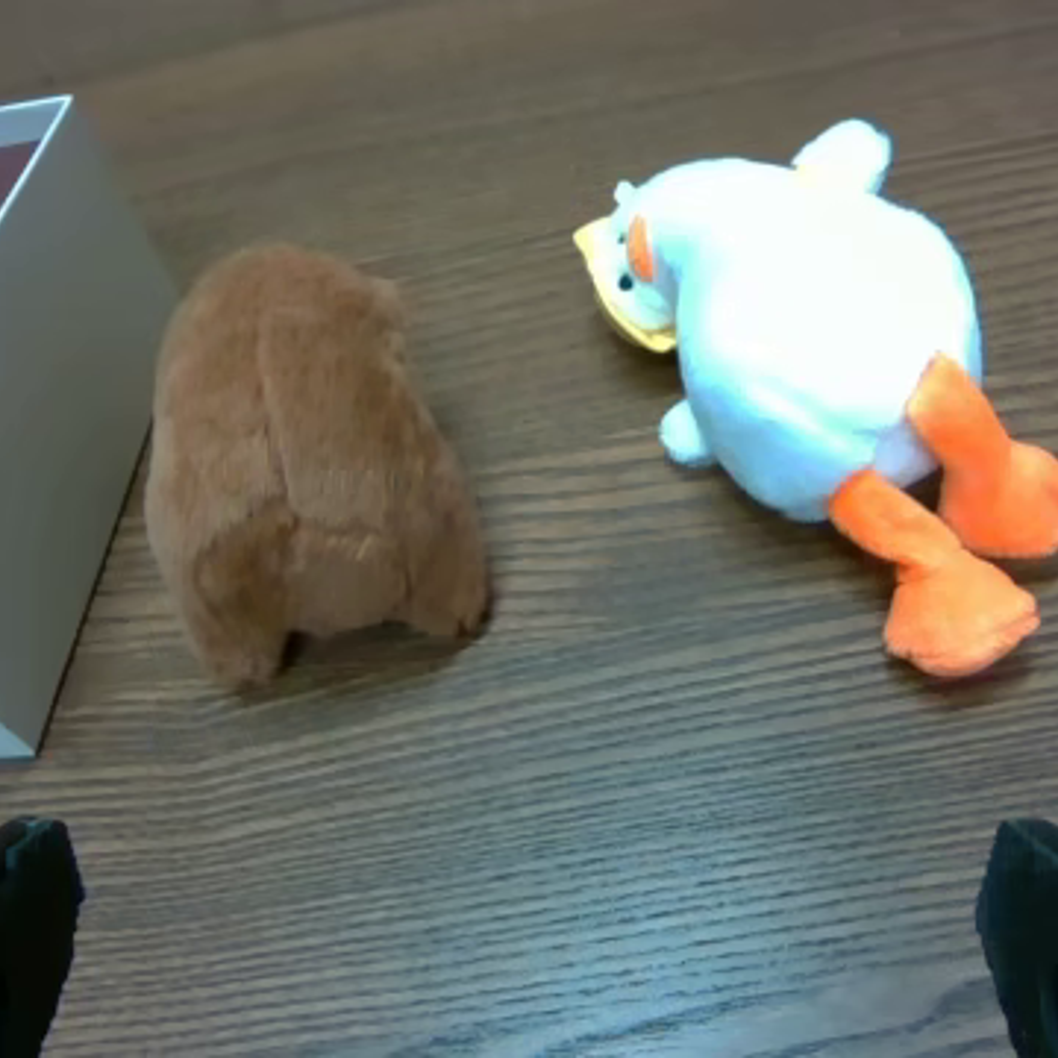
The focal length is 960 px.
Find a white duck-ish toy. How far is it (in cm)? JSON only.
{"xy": [768, 268], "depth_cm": 23.4}
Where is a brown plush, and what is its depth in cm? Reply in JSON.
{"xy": [310, 509], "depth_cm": 21.3}
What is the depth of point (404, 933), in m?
0.211
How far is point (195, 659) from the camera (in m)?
0.269
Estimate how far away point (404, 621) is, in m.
0.265
